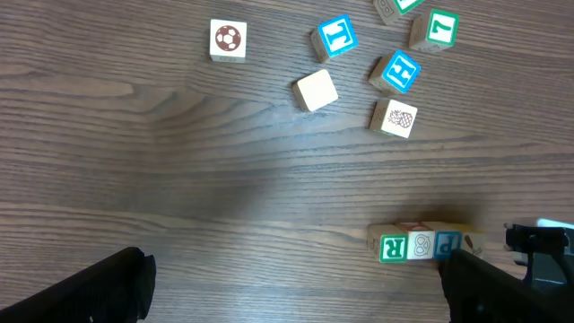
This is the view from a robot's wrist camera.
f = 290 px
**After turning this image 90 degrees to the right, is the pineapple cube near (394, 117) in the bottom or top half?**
Bottom

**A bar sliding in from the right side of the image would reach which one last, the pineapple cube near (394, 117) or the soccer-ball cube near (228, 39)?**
The soccer-ball cube

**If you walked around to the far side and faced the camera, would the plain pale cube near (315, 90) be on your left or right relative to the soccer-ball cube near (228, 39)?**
Left

